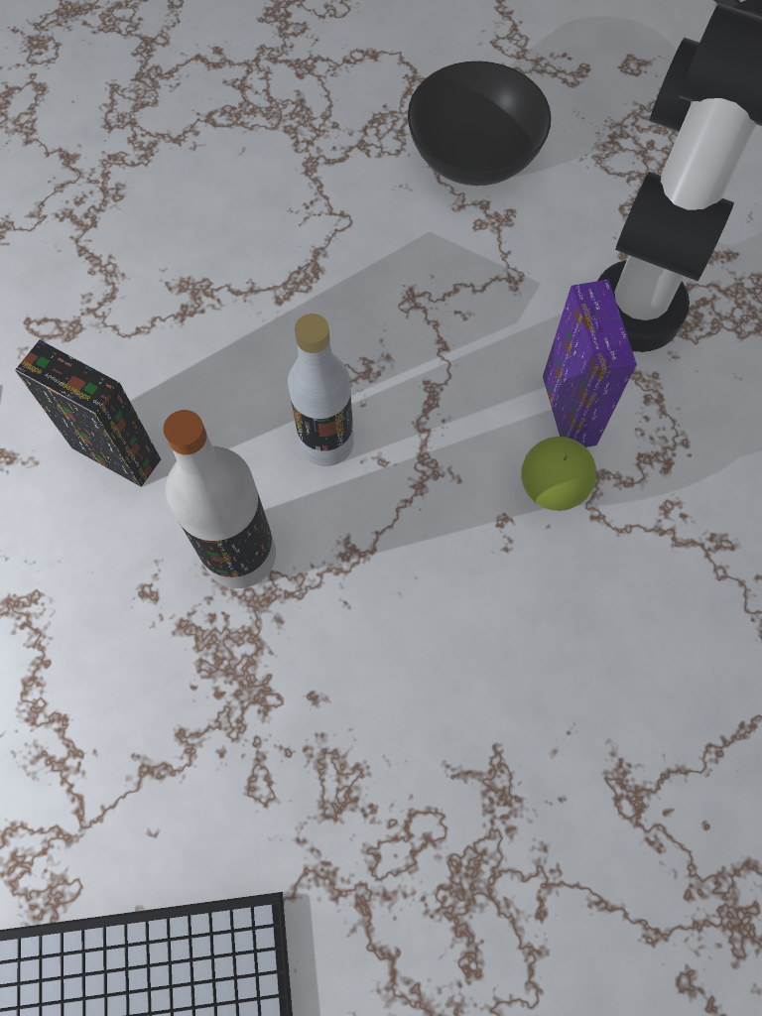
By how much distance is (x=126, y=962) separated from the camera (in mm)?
843

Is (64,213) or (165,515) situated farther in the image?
(64,213)

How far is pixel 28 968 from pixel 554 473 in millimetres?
668

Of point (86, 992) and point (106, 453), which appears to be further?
point (106, 453)

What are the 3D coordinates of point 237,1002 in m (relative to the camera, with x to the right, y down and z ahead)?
(-0.126, 0.434, 0.832)

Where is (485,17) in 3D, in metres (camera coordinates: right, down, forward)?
(0.140, -0.658, 1.270)

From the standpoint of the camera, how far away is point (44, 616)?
0.97 meters

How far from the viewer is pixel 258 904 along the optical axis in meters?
0.86

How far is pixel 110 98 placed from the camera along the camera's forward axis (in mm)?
1222

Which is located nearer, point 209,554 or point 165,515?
point 209,554

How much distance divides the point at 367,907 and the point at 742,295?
0.79m

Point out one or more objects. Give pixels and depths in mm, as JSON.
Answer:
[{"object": "bottle", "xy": [320, 395], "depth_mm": 892}, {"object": "box", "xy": [89, 412], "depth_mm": 867}]

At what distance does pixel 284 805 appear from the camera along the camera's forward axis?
90.5 cm

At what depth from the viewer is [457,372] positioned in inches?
42.29

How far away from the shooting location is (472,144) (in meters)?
1.19

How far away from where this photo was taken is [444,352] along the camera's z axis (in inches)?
42.66

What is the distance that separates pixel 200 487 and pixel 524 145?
0.67 m

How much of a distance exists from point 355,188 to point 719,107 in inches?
18.03
